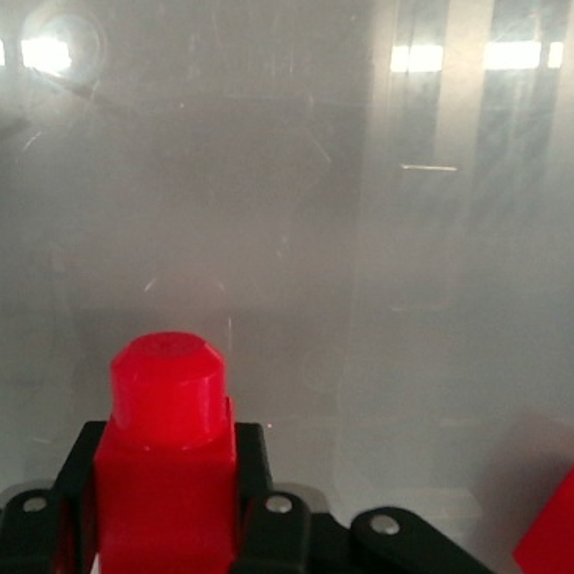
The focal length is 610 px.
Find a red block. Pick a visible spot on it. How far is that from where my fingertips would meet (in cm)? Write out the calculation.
Where the fingertips would meet: at (171, 481), depth ≈ 16.4 cm
Red block: at (164, 464), depth ≈ 13.2 cm
Forward = object depth - fingertip depth = 13.2 - 16.4 = -3.2 cm
Right of the fingertips ≈ 0.1 cm
Down from the fingertips ≈ -1.6 cm
Distance = √(forward² + right² + down²) = √((-3.2)² + 0.1² + (-1.6)²) = 3.6 cm
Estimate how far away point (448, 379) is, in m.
0.17
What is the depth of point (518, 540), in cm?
18.8
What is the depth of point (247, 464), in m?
0.14
